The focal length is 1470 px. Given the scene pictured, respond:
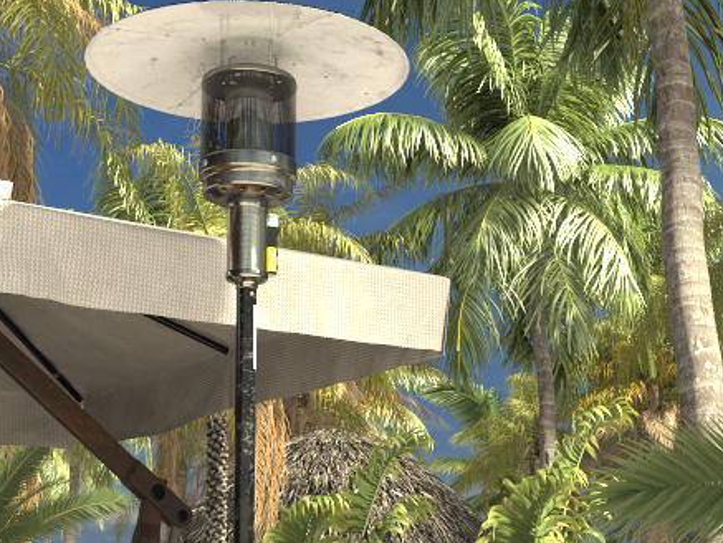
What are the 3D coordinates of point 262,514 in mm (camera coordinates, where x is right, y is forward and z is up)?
(-1407, 21077, -3462)

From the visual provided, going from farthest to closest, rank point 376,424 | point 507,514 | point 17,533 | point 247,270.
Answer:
1. point 376,424
2. point 17,533
3. point 507,514
4. point 247,270

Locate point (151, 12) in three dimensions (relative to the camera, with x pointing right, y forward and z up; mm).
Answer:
(-420, 2985, 520)

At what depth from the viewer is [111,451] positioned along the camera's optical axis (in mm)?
4644

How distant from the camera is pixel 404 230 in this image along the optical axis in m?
29.2

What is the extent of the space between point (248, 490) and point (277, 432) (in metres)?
17.7

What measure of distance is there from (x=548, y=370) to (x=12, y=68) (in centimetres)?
1327

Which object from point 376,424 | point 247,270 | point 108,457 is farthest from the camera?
point 376,424

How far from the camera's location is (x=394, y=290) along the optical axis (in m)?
3.91

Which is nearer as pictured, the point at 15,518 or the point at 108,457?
the point at 108,457

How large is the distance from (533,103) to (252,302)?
1073 inches

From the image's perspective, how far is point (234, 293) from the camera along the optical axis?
3.63 m

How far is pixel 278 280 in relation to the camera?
3711 millimetres

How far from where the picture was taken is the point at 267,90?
10.3 ft

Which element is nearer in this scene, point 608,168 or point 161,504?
point 161,504

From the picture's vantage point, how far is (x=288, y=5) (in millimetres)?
2949

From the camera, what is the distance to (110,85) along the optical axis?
3.36m

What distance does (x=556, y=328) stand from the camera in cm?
2758

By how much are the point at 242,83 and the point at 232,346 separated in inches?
78.0

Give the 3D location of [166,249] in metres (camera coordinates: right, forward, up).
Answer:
(-0.46, 3.55, 0.05)

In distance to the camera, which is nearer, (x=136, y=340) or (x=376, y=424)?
(x=136, y=340)

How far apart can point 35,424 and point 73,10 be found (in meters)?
11.8

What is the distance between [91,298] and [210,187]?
496mm
